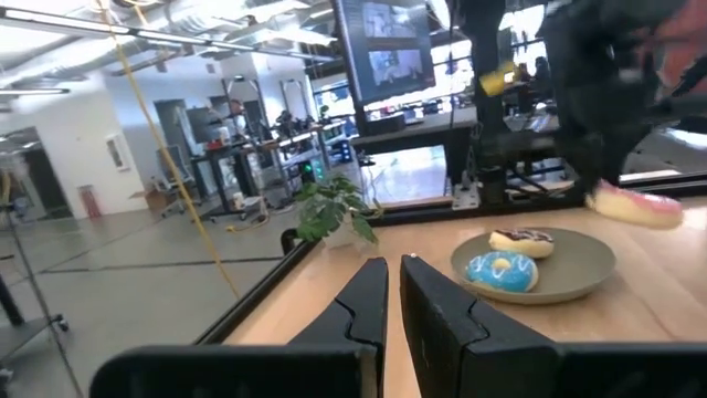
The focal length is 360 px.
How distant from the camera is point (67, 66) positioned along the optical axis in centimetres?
439.4

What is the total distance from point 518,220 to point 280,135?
4.181 metres

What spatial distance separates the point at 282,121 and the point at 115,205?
8.911ft

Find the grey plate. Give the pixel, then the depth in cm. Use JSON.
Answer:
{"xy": [574, 275], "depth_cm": 43.0}

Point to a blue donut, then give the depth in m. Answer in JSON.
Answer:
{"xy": [499, 269], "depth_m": 0.439}

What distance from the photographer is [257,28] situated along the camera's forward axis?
4639 mm

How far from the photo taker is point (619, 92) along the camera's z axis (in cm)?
33.2

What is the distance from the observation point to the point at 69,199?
196.19 inches

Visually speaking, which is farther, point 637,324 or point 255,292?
point 255,292

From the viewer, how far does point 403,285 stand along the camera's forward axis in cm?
9.8

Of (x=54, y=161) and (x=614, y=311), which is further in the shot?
(x=54, y=161)

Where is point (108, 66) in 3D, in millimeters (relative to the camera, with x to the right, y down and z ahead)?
(-3233, -1776, 4621)

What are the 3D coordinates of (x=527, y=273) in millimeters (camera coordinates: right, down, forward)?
(205, 85, 427)

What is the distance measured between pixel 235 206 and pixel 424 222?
12.142 ft

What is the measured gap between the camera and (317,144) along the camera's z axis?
453.9 cm

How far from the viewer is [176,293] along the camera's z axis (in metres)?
2.497

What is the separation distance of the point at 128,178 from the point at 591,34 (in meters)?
5.708

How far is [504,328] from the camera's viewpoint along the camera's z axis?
0.063 m
